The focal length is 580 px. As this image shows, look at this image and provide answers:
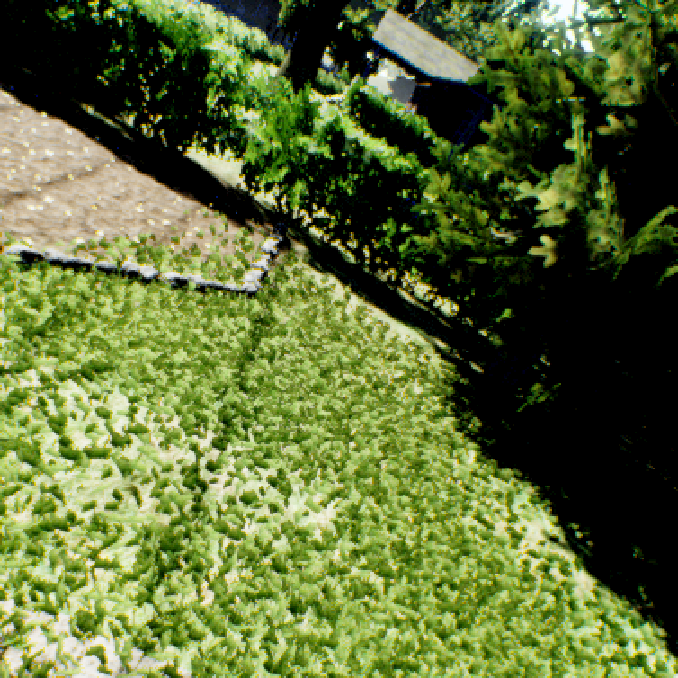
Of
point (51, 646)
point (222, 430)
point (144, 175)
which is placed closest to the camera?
point (51, 646)

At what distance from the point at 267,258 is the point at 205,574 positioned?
527 centimetres

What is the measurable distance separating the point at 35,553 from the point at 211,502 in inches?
45.5

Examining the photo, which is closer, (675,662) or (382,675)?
(382,675)

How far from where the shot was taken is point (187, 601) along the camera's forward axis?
275 centimetres

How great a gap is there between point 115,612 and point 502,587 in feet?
10.1

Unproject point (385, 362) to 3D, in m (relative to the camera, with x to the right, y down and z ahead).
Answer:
(0.52, 0.31, 7.04)

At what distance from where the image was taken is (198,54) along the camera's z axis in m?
8.81

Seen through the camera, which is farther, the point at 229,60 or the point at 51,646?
the point at 229,60

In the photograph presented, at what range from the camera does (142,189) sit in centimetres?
756

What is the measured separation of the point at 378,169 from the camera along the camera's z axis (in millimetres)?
9870

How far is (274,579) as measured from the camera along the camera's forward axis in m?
3.16

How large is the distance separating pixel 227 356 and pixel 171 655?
2.86 m

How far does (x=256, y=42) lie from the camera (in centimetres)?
4130

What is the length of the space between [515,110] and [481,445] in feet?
13.0

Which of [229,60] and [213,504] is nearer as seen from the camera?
[213,504]

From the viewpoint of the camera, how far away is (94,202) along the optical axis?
6346 millimetres

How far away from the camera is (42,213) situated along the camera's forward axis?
214 inches

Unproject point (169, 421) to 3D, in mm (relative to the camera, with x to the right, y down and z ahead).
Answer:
(-1196, 588, 3886)

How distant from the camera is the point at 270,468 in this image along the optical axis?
4.10m

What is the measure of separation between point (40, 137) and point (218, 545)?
6179mm

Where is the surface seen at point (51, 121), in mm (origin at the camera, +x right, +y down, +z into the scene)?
(-3962, -2951, 7811)

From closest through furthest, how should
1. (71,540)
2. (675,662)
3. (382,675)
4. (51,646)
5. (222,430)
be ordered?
(51,646) < (71,540) < (382,675) < (222,430) < (675,662)
